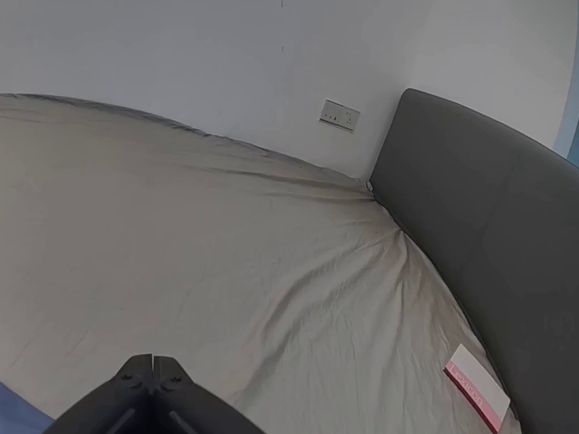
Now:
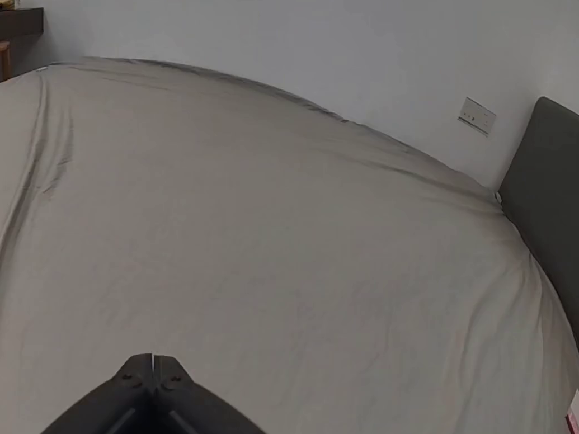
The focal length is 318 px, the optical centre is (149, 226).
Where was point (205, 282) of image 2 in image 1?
[24, 272]
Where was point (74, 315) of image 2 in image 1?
out of view
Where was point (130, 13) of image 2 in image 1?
[14, 51]
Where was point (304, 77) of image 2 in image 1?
[167, 99]
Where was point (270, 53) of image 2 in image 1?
[136, 81]
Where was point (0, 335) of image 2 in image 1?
out of view
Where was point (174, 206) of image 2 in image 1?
[14, 219]
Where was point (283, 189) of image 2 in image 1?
[113, 199]
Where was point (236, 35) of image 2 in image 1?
[105, 67]
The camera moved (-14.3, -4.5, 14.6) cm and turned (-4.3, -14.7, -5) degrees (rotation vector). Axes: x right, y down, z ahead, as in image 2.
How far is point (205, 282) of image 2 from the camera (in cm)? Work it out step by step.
Same point in image 1: (24, 272)
Lens distortion: too large to triangulate
Depth by eye ~ 38.0 cm
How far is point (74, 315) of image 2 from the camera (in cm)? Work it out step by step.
Same point in image 1: out of view, so can't triangulate
Depth by eye ~ 32.7 cm
